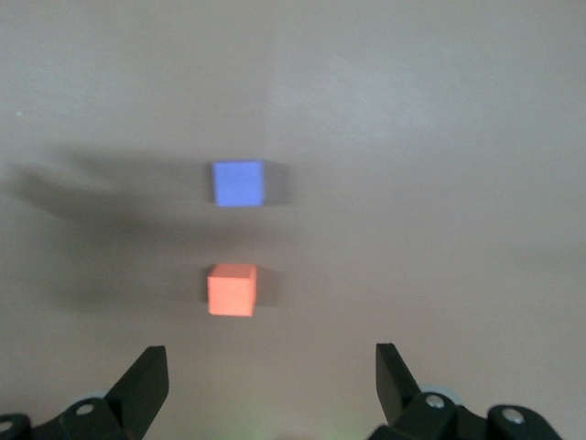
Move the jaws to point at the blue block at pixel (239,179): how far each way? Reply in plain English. Approximately 2.5 inches to the left and 3.1 inches up.
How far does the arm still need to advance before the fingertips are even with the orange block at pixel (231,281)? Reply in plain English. 14.3 inches more.
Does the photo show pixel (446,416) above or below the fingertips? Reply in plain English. In the photo, pixel (446,416) is below the fingertips.
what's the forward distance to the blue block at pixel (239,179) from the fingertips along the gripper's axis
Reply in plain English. Approximately 13.1 inches.
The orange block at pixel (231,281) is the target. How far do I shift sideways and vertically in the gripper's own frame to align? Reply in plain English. In the end effector's frame, pointing the fingers straight at the orange block at pixel (231,281) calls for a shift of 3.2 inches to the left and 2.9 inches down.
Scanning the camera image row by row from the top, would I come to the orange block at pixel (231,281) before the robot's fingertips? Yes.
